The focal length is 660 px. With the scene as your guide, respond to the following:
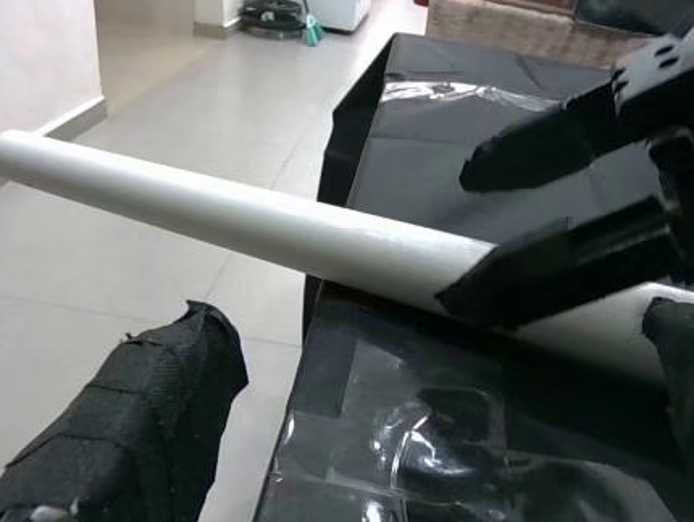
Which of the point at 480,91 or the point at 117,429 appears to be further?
the point at 480,91

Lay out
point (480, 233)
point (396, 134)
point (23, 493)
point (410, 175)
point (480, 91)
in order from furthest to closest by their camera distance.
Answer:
point (480, 91)
point (396, 134)
point (410, 175)
point (480, 233)
point (23, 493)

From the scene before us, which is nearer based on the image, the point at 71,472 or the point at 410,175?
the point at 71,472

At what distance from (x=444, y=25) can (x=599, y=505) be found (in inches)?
39.18

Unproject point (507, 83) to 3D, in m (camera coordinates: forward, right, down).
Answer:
(0.598, 0.148, -0.164)

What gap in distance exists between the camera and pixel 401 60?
2.069 ft

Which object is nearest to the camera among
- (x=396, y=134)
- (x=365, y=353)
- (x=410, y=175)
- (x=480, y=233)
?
(x=365, y=353)

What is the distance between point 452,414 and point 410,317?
0.055m

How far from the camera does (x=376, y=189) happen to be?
0.368m

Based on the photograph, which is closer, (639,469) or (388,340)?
(639,469)

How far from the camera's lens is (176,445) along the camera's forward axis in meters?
0.078

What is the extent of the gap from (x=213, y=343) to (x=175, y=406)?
0.055 ft

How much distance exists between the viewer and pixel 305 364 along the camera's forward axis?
0.779 feet

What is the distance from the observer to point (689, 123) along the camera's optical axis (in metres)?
0.175

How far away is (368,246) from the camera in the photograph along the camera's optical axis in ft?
0.879

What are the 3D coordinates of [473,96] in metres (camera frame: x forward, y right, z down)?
(0.544, 0.106, -0.138)

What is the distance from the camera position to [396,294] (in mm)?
268

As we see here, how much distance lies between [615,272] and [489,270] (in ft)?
0.142

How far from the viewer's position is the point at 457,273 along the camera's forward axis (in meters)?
0.253

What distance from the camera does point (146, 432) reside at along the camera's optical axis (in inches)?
2.84

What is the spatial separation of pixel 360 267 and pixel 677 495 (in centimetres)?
14.1

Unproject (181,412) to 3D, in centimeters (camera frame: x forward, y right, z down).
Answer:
(8.0, -2.0, 1.8)

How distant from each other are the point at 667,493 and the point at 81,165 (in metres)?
0.289
